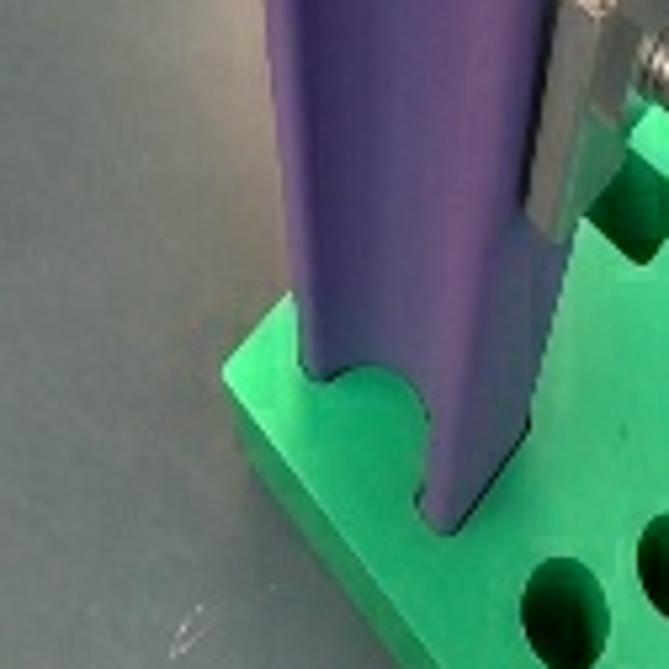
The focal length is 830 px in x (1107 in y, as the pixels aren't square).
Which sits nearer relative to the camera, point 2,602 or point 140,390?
point 2,602

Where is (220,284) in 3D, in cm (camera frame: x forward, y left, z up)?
(31.8, 4.3, 1.5)

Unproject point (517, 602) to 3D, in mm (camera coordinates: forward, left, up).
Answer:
(215, -47, -51)

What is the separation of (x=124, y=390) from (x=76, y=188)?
0.247 ft

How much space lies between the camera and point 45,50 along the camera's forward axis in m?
0.37

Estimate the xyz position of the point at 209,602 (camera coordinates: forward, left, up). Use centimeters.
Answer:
(27.5, 3.9, -6.3)

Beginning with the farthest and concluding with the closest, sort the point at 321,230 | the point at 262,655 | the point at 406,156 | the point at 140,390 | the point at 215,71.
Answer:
1. the point at 215,71
2. the point at 140,390
3. the point at 262,655
4. the point at 321,230
5. the point at 406,156

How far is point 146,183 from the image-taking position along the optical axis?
13.31 inches

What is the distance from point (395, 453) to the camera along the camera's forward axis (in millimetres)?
233

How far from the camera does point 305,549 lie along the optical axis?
10.93 inches

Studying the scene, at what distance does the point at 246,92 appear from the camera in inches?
13.85

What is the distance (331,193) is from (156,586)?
0.14 metres

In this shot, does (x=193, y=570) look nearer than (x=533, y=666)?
No

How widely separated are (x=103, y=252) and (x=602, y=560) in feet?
0.68

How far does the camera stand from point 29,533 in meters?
0.29

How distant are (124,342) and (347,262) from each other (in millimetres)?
137

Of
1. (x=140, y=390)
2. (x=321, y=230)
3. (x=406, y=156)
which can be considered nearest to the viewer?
(x=406, y=156)

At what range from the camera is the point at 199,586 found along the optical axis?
0.28 metres

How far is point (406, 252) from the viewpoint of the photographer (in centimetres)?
19.0

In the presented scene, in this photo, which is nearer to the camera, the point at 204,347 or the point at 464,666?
the point at 464,666

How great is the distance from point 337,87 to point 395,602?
0.10 meters

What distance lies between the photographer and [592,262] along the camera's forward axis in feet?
0.81

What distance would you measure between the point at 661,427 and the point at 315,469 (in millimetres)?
96
